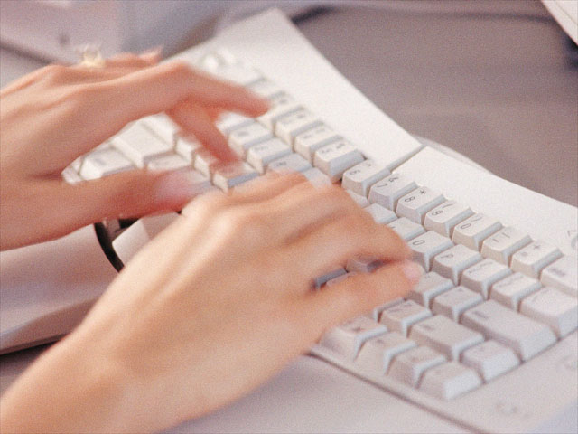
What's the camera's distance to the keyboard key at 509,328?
Its depth is about 53.7 cm.
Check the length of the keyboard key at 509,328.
It comes to about 4.2 cm.
